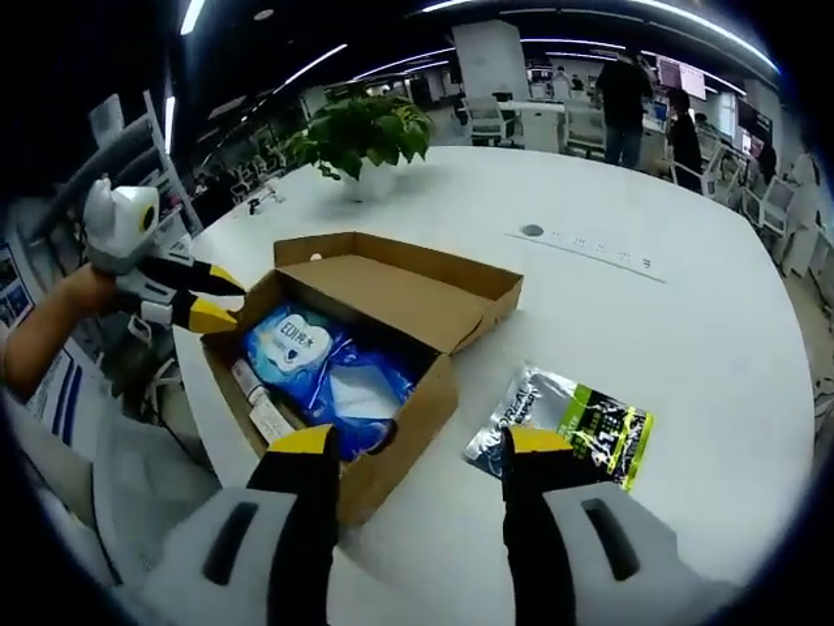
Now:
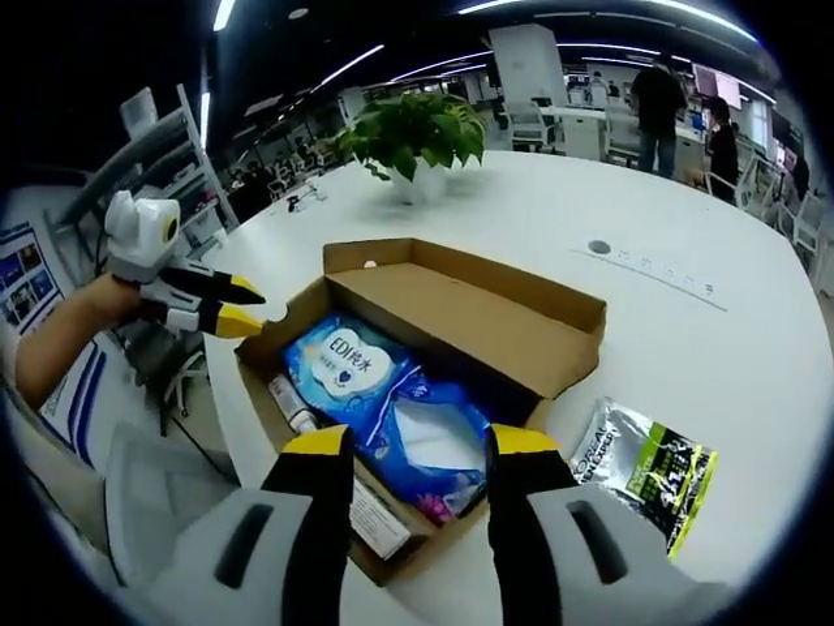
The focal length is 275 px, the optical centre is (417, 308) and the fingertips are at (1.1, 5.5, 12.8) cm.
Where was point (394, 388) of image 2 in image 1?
[329, 358]
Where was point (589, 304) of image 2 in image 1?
[505, 277]
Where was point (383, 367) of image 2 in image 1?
[323, 343]
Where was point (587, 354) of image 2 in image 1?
[488, 316]
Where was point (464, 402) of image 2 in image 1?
[384, 365]
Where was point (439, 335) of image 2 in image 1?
[368, 312]
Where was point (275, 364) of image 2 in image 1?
[236, 350]
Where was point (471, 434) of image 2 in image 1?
[390, 392]
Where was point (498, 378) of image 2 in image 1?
[409, 342]
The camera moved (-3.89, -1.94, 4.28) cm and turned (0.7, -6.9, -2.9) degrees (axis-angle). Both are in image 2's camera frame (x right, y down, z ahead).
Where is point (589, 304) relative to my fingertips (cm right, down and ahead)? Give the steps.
In image 1: (505, 277)
Lens distortion: too large to triangulate
Depth by eye ~ 25.1 cm
Right of the camera ~ 18.2 cm
Down from the camera ~ -0.4 cm
Offset = (right, down, depth) - fingertips = (18.2, -0.4, 25.1) - (1.1, 5.5, 12.8) = (17.1, -5.9, 12.3) cm
Between the fingers? no
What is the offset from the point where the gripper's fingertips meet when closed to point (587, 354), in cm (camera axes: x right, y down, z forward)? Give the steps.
In image 1: (488, 316)
Lens distortion: too large to triangulate
Depth by eye ~ 19.7 cm
Right of the camera ~ 14.2 cm
Down from the camera ~ 3.9 cm
Offset = (right, down, depth) - fingertips = (14.2, 3.9, 19.7) - (1.1, 5.5, 12.8) = (13.1, -1.6, 6.9) cm
Between the fingers? no
